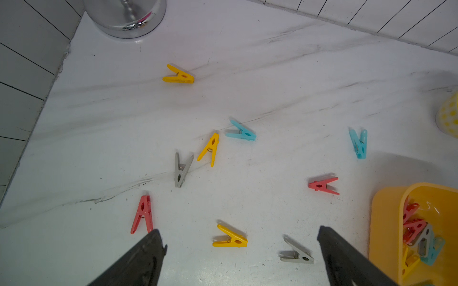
Q1. Are my finger tips less than 10 cm off from the yellow clothespin at (236, 240)? Write 1 for yes and 0 for no.
A1. 0

Q2. Does the end effector need a leftward or rightward shift to align with the grey clothespin at (182, 168)?
A2. I'd say left.

Q3. From the tips of the fingers, how far forward along the approach axis is the grey clothespin at (182, 168)?
A3. 16.9 cm or so.

